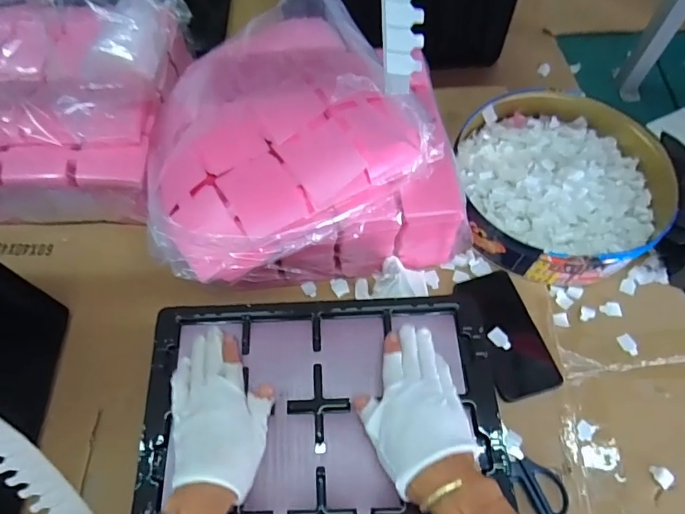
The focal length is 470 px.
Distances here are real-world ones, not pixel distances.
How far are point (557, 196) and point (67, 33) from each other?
768 mm

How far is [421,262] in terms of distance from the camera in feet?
2.218

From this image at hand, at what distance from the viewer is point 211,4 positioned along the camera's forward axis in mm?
985

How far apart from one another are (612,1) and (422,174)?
575mm

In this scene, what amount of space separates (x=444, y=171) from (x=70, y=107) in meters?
0.489

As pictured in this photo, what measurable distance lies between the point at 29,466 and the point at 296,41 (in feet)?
1.847

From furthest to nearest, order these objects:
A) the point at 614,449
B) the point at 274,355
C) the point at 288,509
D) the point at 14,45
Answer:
the point at 14,45
the point at 614,449
the point at 274,355
the point at 288,509

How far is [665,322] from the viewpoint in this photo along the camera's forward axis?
2.154 ft

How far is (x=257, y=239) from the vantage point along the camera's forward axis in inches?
20.42

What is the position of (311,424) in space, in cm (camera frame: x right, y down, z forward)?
(-3.4, 17.5, 49.4)

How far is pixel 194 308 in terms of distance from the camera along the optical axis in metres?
0.551

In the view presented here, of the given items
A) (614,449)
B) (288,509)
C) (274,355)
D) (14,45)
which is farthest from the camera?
(14,45)

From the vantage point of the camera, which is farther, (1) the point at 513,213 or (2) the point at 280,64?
(1) the point at 513,213

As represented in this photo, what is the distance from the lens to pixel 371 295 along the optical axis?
0.650 metres

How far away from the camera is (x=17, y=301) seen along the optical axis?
1.840 ft

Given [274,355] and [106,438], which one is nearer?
[274,355]

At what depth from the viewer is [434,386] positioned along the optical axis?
48.8 cm

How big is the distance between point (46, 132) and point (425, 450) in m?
0.605

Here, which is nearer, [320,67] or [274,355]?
[274,355]

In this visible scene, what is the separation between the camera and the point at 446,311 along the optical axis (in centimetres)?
55.1

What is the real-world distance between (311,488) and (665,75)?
88.2cm

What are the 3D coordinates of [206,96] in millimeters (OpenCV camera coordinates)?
(-179, -210, 601)

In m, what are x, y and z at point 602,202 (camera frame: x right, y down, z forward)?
(0.368, -0.078, 0.690)
